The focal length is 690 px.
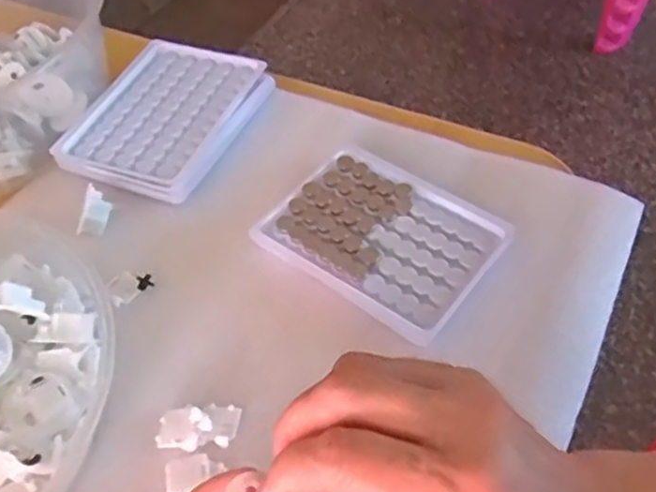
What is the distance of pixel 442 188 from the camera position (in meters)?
0.42

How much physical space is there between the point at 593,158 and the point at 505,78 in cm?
35.4

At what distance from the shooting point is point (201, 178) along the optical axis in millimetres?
450

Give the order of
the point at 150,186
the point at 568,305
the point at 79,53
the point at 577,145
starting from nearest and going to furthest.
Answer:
the point at 568,305, the point at 150,186, the point at 79,53, the point at 577,145

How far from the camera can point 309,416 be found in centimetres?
22.5

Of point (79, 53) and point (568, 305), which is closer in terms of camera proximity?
point (568, 305)

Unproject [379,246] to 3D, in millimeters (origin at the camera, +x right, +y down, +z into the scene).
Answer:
(30, 0, 403)

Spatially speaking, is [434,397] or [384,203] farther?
[384,203]

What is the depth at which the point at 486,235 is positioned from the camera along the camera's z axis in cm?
40.1

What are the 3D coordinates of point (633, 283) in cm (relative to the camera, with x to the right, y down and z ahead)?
(56.0, 6.9, 122.6)

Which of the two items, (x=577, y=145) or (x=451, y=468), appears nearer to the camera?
(x=451, y=468)

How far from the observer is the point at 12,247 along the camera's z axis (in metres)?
0.41

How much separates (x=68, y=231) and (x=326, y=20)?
1.53 m

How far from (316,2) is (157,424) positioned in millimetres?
1697

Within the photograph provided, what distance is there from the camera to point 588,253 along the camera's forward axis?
405mm

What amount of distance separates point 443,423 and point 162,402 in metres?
0.20

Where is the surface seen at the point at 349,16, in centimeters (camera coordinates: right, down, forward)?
(5.8, -62.3, 186.5)

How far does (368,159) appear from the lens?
44.4cm

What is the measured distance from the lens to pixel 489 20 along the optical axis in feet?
5.83

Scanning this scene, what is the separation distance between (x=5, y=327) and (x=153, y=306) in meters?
0.08

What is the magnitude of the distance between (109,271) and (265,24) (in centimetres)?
150.3

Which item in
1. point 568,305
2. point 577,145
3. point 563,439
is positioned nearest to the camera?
point 563,439

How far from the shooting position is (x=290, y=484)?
217mm
